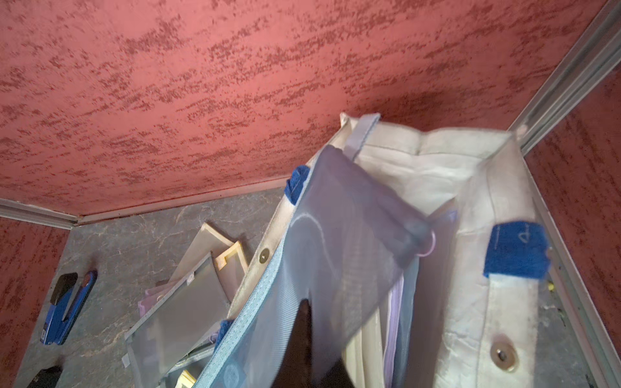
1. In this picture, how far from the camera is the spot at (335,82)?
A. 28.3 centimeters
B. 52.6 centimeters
A
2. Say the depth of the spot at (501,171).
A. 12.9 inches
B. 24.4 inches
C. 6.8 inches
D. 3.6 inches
C
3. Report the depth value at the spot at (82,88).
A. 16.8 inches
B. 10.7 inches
B
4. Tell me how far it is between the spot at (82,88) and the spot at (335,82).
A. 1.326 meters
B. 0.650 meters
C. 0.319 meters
C
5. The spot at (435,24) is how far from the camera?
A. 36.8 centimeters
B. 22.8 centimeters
B
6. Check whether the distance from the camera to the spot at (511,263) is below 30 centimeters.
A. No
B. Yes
B
